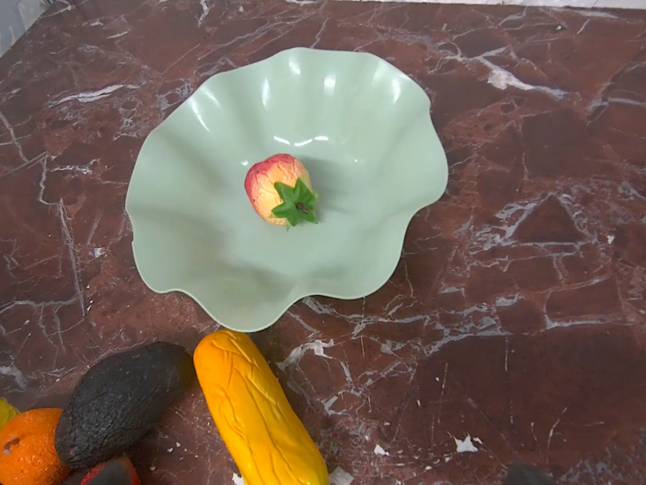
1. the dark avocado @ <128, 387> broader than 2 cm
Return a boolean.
True
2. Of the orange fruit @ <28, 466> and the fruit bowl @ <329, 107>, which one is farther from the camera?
The fruit bowl.
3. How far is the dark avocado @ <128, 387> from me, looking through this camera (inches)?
9.2 in.
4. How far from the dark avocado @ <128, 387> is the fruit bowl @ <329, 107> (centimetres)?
24.7 cm.
